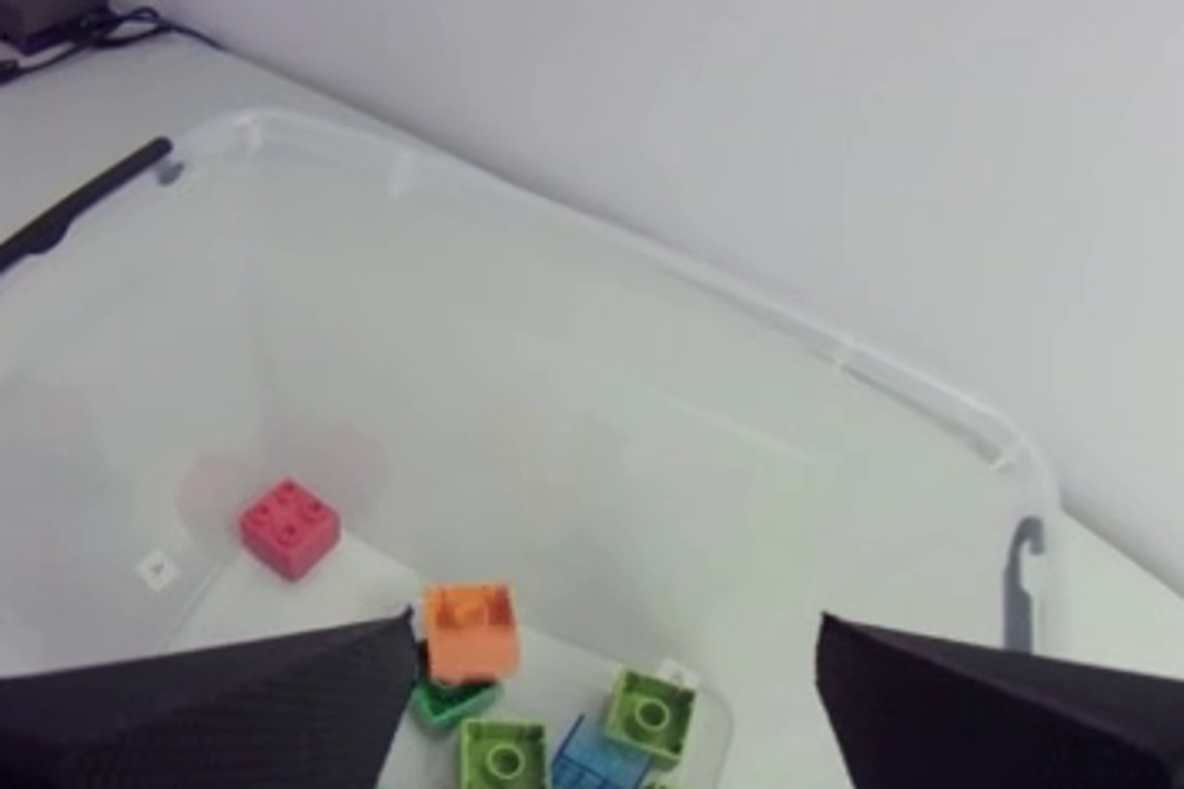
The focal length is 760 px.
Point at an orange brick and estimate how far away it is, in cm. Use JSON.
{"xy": [469, 626], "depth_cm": 26.4}
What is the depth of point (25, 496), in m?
0.281
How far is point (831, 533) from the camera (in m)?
0.240
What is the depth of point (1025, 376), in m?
0.442
